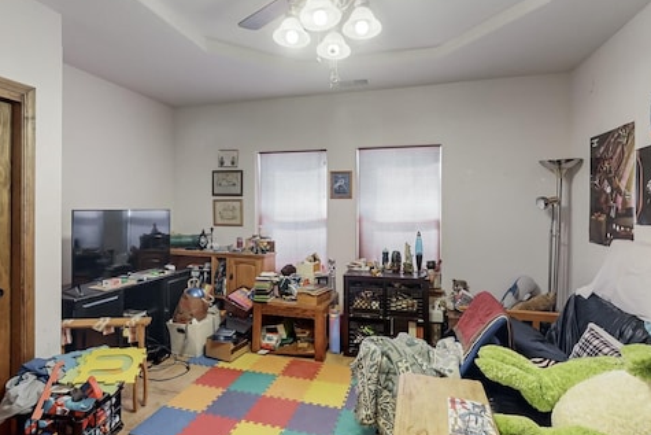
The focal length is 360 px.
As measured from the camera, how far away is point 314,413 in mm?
2408

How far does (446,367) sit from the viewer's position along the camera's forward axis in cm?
211

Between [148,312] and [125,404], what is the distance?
108 centimetres

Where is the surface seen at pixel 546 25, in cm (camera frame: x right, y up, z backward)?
(148, 129, -236)

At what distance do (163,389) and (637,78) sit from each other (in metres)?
3.86

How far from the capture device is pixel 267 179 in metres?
4.16

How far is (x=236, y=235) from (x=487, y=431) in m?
3.42

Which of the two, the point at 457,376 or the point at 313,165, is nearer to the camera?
the point at 457,376

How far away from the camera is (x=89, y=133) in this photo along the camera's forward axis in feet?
10.8

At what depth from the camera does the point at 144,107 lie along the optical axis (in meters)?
3.95

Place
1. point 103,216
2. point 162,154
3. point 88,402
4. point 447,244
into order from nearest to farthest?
1. point 88,402
2. point 103,216
3. point 447,244
4. point 162,154

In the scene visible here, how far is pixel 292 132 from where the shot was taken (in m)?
4.01

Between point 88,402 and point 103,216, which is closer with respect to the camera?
point 88,402

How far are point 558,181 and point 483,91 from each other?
3.60ft

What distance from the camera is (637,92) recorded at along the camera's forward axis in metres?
2.19

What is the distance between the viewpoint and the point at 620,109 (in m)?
2.39

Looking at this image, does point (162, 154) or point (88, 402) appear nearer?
point (88, 402)

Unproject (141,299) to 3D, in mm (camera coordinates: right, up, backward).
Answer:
(-1747, -776, -3434)

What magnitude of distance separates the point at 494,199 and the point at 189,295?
3055 millimetres

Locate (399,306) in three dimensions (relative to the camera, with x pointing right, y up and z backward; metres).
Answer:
(0.67, -0.80, -3.24)

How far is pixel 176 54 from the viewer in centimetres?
283

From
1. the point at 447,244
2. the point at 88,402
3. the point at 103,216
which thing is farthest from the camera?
the point at 447,244

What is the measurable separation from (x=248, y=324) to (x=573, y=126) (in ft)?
11.7
